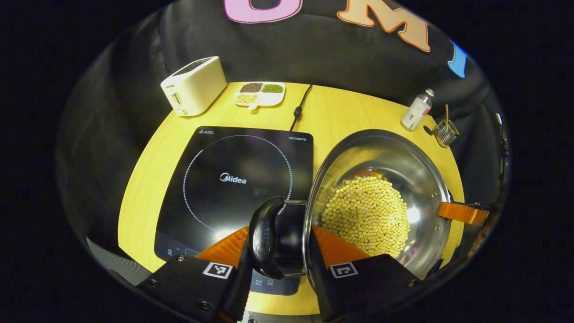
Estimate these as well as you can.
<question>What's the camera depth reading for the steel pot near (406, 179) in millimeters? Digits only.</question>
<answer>207</answer>
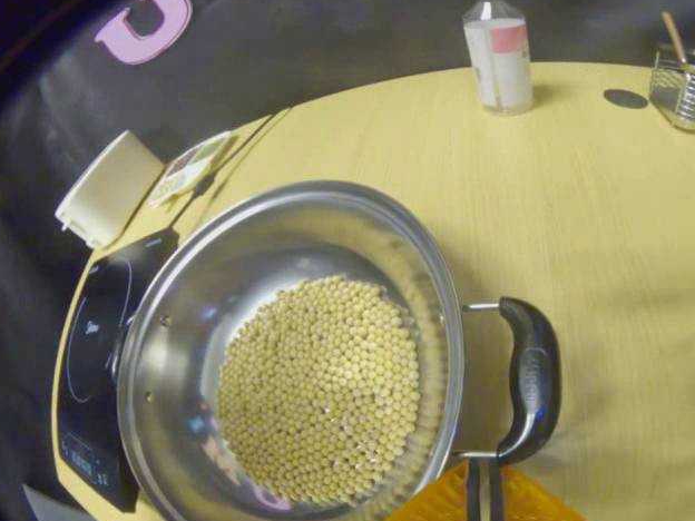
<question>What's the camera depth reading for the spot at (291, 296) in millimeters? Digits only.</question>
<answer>294</answer>
